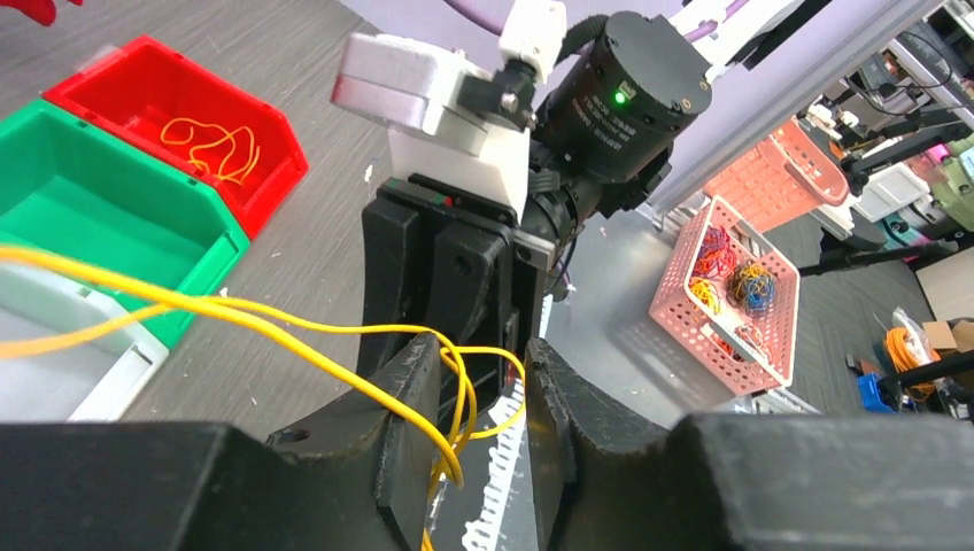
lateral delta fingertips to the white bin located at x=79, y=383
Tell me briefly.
Estimate: 0.303 meters left.
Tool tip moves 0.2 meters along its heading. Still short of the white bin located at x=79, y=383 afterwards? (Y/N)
N
